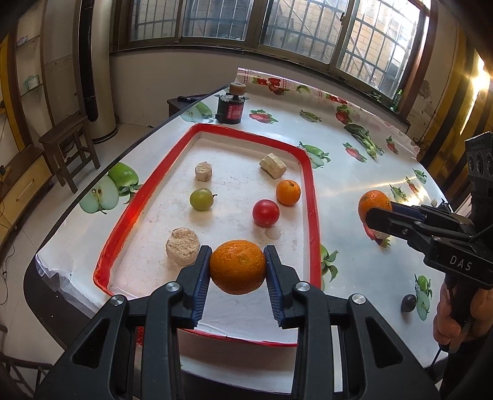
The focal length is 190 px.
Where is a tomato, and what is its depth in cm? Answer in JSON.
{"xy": [266, 212], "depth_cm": 21.2}
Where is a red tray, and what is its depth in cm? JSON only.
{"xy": [314, 215], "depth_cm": 22.2}
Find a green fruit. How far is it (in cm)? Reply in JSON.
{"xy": [201, 199], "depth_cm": 21.5}
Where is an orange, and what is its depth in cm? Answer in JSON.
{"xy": [237, 266], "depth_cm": 10.0}
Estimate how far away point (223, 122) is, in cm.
39.7
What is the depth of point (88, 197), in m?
0.186
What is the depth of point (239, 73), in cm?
50.5
